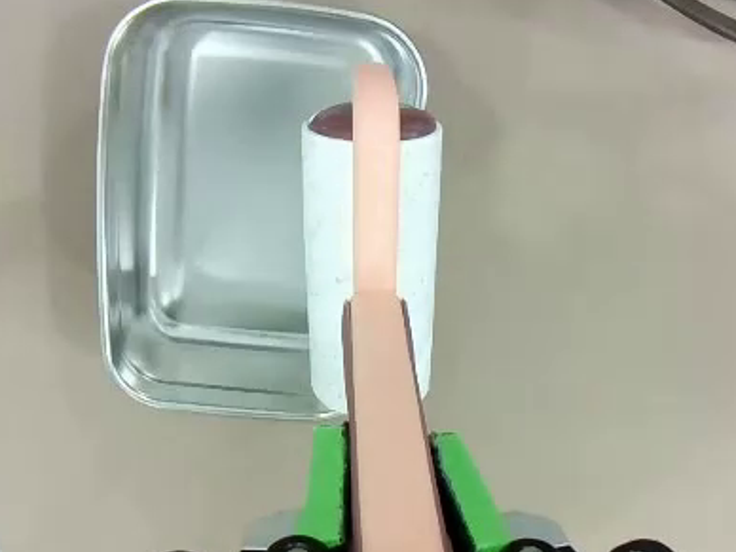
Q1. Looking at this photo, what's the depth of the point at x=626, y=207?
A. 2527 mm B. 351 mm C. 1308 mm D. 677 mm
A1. B.

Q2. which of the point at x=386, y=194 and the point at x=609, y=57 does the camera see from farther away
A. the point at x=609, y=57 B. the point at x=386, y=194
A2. A.

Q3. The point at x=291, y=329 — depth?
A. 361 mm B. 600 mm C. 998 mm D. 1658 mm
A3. A.

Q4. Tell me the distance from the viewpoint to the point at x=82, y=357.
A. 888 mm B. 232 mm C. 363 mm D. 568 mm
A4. C.

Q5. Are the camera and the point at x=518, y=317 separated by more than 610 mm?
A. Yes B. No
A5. B.

